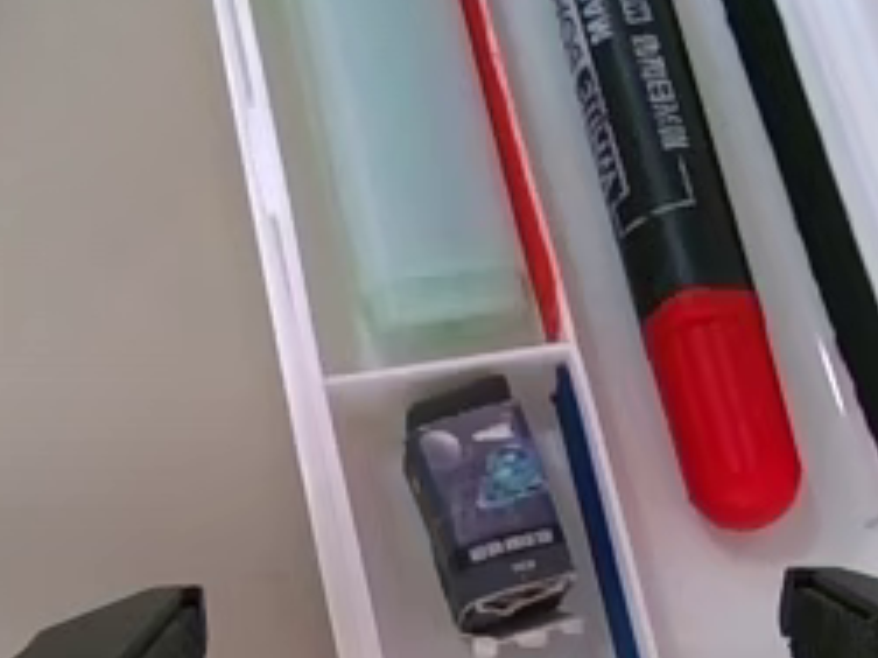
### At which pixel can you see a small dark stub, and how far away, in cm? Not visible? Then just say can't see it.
(x=491, y=512), 19.3 cm

